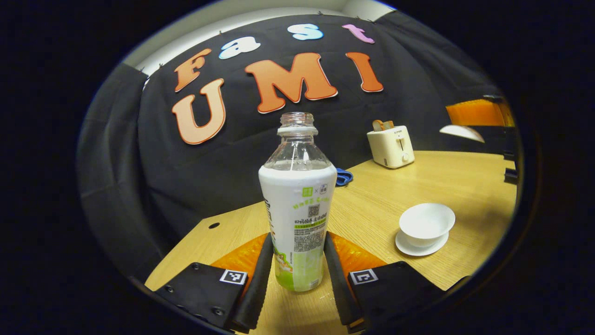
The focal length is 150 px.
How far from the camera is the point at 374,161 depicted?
2.008ft

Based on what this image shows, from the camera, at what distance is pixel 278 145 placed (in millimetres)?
534

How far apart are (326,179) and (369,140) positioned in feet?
1.910

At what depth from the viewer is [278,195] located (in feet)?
0.268

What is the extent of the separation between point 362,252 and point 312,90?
58.0 cm

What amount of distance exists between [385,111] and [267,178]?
0.720 metres

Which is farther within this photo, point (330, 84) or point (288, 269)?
point (330, 84)

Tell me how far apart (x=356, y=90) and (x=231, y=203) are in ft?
2.516

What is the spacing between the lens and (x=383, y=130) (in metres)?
0.432

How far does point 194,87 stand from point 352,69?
725 millimetres

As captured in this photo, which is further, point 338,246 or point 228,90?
point 228,90

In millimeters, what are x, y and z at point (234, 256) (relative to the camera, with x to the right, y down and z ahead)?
(-45, 70, 83)

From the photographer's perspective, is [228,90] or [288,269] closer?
[288,269]

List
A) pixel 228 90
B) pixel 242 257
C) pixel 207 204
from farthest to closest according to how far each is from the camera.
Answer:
pixel 207 204
pixel 228 90
pixel 242 257

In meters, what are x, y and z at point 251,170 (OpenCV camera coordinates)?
(-0.172, 0.004, 0.546)

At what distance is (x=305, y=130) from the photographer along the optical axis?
0.088 m

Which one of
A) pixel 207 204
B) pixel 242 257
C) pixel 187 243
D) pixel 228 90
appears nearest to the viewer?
pixel 242 257

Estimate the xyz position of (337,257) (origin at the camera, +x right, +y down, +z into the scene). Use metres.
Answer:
(0.028, 0.069, 0.083)

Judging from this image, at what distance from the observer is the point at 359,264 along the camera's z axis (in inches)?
2.79

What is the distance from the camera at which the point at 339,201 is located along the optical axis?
1.223ft

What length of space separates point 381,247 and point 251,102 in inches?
23.44

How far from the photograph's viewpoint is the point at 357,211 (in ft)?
0.983

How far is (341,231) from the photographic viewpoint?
0.249 m
